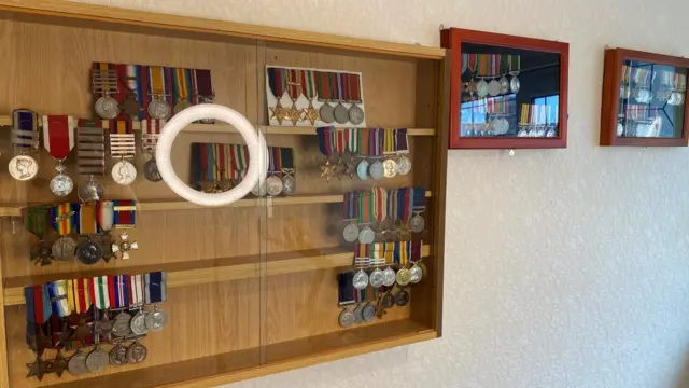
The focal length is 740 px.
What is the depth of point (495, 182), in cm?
137.0
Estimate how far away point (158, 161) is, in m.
1.014
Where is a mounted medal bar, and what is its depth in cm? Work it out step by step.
Location: (93, 322)
Endpoints: (27, 342), (166, 300)
Size in pixels = √((166 − 27)² + (342 − 300)²) = 145 px
True size ≈ 19.7 cm
Distance from the camera = focal length × true size ÷ size in pixels = 740 × 19.7 ÷ 145 = 100.5 cm
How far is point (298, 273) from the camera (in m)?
1.154
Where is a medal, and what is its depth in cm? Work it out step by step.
Location: (59, 149)
Endpoints: (57, 116), (61, 195)
Size in pixels = √((61 − 57)² + (195 − 116)²) = 79 px
True size ≈ 10.2 cm
Distance from the camera = focal length × true size ÷ size in pixels = 740 × 10.2 ÷ 79 = 95.5 cm
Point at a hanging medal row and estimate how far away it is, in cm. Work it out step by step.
Location: (85, 153)
Endpoints: (12, 146), (154, 154)
Size in pixels = √((154 − 12)² + (154 − 146)²) = 142 px
True size ≈ 18.7 cm
Distance from the camera = focal length × true size ÷ size in pixels = 740 × 18.7 ÷ 142 = 97.5 cm
